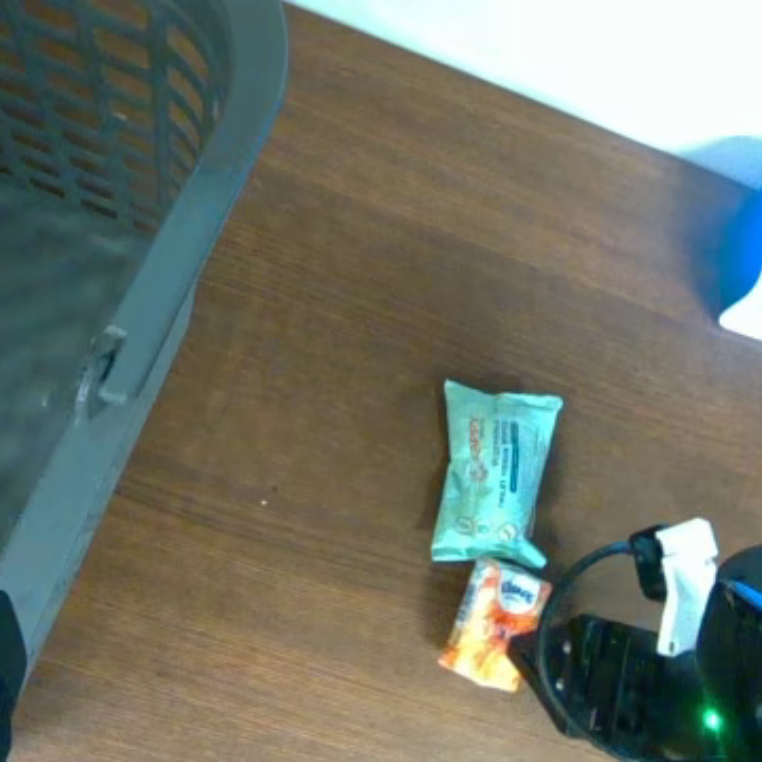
1. What's the left-right separation from the fingertips to the packet located at 502,424 (m)? Roughly is fine.
right: 0.10 m
2. Is the gripper going to be short of the packet located at 502,424 even after moving 0.57 m in the direction it points? Return a boolean.
false
